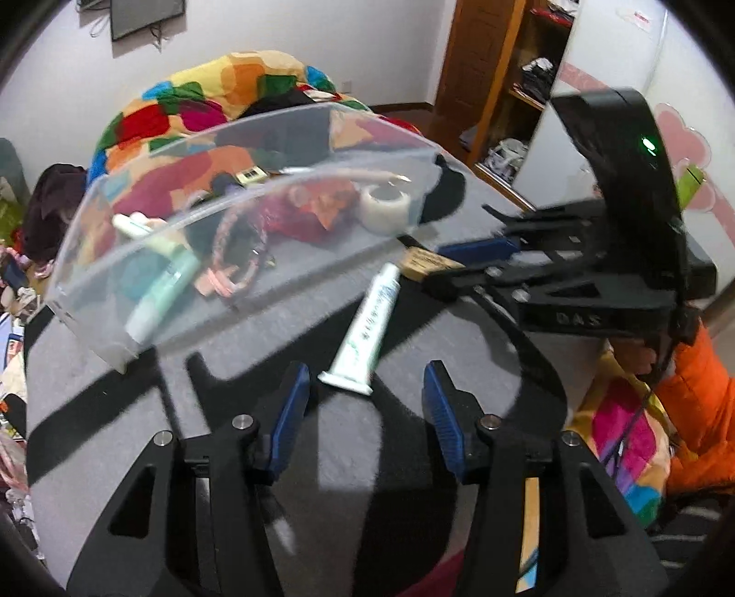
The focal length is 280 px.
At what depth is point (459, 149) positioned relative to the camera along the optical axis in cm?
167.3

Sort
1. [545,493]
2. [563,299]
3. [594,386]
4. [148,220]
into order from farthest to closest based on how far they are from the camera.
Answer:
1. [148,220]
2. [594,386]
3. [563,299]
4. [545,493]

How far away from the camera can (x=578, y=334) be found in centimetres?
9.8

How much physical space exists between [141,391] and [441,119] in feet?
8.46

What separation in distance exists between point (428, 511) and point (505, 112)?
164.5 cm

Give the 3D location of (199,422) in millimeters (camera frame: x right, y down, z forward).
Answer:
(-87, 66, 117)

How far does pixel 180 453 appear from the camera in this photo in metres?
0.06

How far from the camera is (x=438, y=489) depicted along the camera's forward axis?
0.346 ft

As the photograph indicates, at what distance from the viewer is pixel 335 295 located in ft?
0.57

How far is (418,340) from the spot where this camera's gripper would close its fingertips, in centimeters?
4.0

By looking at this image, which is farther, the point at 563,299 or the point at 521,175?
the point at 521,175

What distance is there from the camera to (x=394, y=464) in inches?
4.47

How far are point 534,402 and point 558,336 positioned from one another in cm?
6.0

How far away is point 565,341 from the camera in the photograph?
16.2 cm

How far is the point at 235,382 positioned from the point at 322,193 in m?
0.11

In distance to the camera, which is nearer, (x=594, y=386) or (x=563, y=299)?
(x=563, y=299)

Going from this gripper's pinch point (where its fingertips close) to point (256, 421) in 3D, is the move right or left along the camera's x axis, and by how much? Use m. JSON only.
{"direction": "left", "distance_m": 0.034}

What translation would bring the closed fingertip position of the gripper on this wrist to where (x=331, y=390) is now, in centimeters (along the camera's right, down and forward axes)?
(-1.8, 1.3, 0.5)

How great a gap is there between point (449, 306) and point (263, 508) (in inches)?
6.11

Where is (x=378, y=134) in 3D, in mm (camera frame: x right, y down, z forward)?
(9, -138, 214)

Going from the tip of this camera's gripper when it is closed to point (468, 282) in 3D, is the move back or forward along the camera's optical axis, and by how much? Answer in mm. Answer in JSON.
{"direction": "forward", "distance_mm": 20}

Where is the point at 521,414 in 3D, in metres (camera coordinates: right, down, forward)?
(0.084, 0.065, 0.129)

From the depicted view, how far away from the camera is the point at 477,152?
4.289ft

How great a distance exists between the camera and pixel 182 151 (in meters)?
0.19

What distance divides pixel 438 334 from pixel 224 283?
0.13 metres

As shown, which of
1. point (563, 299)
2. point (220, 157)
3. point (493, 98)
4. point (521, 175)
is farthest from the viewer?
point (521, 175)

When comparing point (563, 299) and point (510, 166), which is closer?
point (563, 299)
